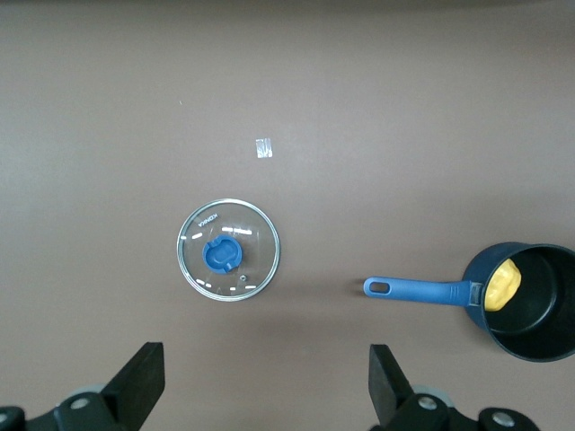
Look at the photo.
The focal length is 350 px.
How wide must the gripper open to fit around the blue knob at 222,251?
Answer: 6.2 centimeters
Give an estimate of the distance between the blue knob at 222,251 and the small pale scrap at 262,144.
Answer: 18.9 centimeters
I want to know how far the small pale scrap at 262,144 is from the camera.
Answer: 58.0 centimeters
